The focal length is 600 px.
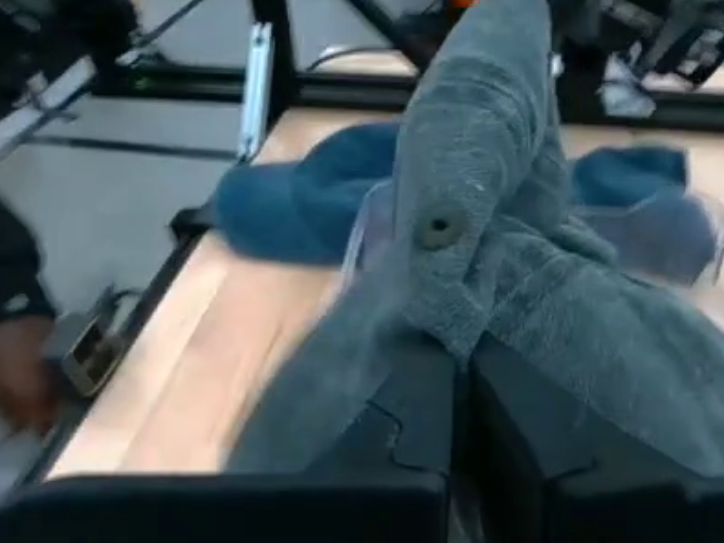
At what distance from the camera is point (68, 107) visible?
9.038 ft

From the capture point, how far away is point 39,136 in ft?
8.46

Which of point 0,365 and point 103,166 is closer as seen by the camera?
point 0,365

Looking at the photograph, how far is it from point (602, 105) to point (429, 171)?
635mm

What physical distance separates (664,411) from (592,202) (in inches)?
17.13

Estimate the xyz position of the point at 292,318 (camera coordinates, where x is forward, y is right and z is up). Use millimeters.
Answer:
(502, -58, -39)

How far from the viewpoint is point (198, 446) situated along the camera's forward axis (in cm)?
42.2

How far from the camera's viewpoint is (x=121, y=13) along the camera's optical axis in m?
0.80

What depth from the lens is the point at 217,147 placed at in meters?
2.40

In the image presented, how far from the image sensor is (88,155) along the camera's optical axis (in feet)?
7.97

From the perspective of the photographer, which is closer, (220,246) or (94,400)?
(94,400)

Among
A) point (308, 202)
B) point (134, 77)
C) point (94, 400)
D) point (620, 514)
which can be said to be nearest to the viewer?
point (620, 514)

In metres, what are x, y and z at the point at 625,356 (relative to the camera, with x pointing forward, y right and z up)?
(0.114, 0.052, -0.017)

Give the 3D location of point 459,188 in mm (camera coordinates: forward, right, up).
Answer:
(106, 18, 15)

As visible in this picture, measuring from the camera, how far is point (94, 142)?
250.2 cm

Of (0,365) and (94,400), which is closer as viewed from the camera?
(94,400)

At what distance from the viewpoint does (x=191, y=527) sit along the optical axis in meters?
0.04

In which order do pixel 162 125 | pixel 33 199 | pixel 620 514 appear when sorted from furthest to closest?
1. pixel 162 125
2. pixel 33 199
3. pixel 620 514

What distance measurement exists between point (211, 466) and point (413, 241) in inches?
13.81

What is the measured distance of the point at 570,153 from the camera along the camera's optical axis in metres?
0.64

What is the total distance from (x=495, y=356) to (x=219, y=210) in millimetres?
511

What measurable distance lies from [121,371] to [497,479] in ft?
1.49

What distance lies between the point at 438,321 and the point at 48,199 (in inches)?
95.95
